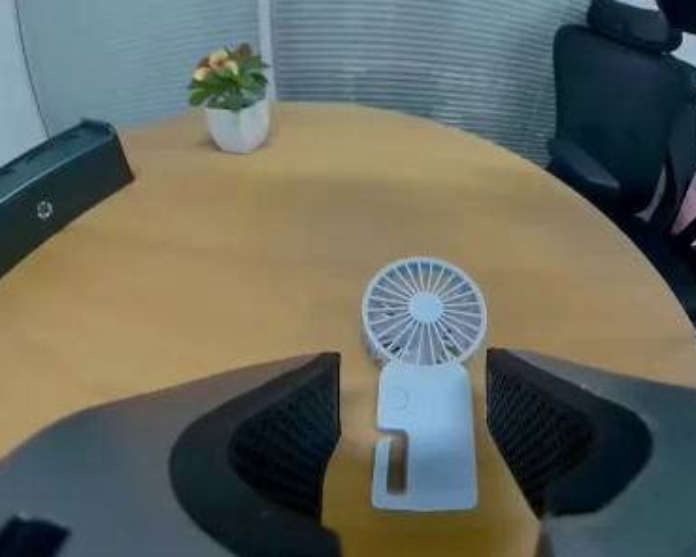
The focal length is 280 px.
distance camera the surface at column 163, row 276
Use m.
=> Maybe 0.236 metres.
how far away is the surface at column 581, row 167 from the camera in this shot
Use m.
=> It's about 0.373 metres away.
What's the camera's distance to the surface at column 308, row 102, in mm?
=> Estimated at 575 millimetres.
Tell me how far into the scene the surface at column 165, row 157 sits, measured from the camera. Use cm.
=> It's roughly 39.7 centimetres from the lens.
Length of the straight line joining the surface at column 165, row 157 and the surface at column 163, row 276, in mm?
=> Just about 271 millimetres.
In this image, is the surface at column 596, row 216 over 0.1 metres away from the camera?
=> Yes
